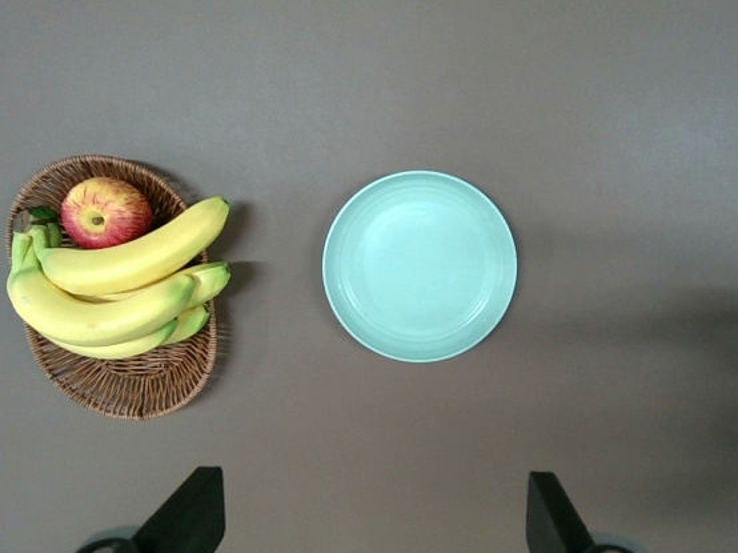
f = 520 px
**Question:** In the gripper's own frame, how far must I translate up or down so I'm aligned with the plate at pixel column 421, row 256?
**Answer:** Up by 8.0 cm.

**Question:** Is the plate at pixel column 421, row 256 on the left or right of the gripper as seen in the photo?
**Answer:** Right.

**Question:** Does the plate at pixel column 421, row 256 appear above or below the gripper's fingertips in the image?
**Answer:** Above.

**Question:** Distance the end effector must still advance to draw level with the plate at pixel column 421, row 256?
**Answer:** ~39.4 cm.

